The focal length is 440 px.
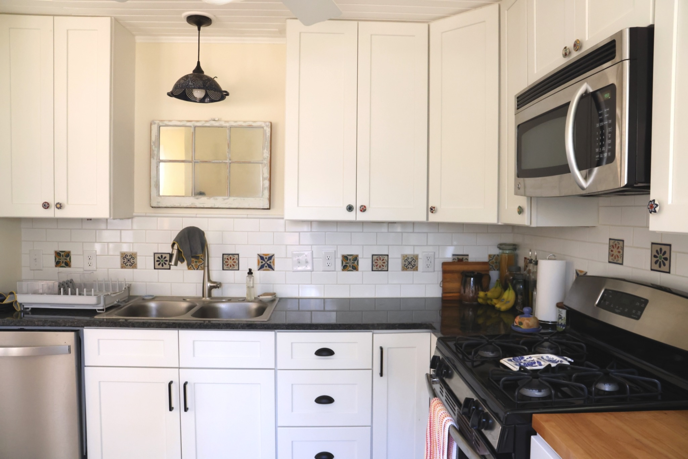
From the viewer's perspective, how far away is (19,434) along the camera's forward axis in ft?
7.07

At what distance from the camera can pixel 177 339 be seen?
213 centimetres

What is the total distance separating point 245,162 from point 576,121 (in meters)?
1.86

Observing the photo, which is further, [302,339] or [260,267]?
[260,267]

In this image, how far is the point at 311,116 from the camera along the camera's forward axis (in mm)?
2299

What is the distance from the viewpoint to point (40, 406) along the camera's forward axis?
213 cm

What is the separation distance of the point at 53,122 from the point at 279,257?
1423 mm

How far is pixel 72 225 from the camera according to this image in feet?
8.77

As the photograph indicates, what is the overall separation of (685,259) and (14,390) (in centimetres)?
290

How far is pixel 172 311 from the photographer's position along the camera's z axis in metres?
2.57

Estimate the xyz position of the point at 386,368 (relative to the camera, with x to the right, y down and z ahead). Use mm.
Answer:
(209, 679, 2135)

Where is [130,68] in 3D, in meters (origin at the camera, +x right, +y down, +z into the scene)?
(-1.27, -0.96, 2.60)

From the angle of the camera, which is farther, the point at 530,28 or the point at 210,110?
the point at 210,110

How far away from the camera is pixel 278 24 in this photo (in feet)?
7.93

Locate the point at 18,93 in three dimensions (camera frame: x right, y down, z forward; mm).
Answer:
(-1739, -727, 2334)

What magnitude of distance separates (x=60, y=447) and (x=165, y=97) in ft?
6.48

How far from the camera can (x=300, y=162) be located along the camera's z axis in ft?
7.57

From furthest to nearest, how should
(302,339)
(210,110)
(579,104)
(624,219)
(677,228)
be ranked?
1. (210,110)
2. (302,339)
3. (624,219)
4. (579,104)
5. (677,228)

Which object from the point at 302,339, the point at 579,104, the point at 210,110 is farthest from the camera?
the point at 210,110

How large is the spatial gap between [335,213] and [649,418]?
156cm

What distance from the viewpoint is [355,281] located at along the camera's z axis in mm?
2684

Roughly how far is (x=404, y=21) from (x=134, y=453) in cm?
261
